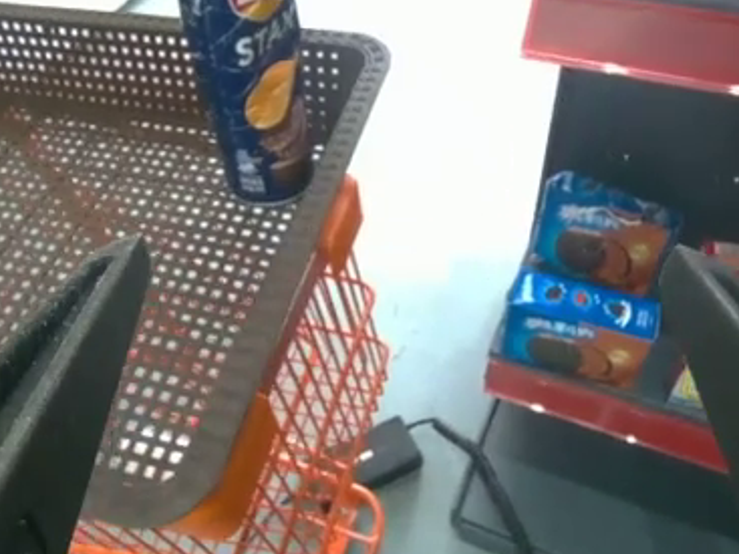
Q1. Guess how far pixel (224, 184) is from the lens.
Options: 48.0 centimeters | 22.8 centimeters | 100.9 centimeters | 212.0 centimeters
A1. 48.0 centimeters

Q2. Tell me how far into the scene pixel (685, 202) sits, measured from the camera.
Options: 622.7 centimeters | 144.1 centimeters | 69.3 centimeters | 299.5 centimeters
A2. 69.3 centimeters

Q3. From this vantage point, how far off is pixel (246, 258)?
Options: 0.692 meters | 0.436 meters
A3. 0.436 meters

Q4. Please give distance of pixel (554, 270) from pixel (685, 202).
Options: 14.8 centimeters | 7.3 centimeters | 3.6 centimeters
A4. 14.8 centimeters

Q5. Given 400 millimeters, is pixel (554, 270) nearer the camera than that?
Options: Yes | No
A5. No

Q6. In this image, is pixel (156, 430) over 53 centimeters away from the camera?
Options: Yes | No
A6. No

